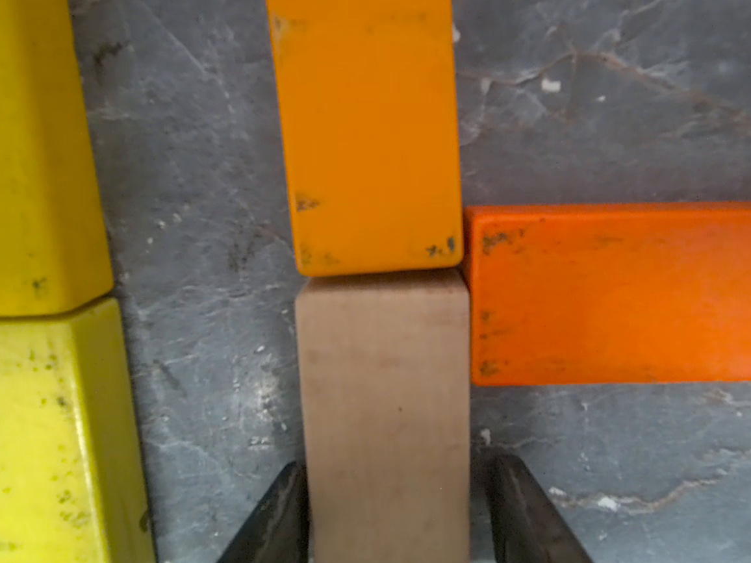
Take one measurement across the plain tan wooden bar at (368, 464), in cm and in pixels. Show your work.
True size ≈ 2.9 cm
Edges: (307, 466), (469, 461)
Apparent size = √((469 − 307)² + (466 − 461)²) = 162 px
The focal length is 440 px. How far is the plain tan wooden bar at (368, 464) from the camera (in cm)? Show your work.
Depth = focal length × true size / apparent size = 440 × 2.9 / 162 = 7.9 cm
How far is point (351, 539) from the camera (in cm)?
8.1
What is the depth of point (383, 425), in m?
0.077
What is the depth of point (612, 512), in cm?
9.7
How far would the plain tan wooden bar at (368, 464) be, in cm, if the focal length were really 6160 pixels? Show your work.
Depth = focal length × true size / apparent size = 6160 × 2.9 / 162 = 110.3 cm
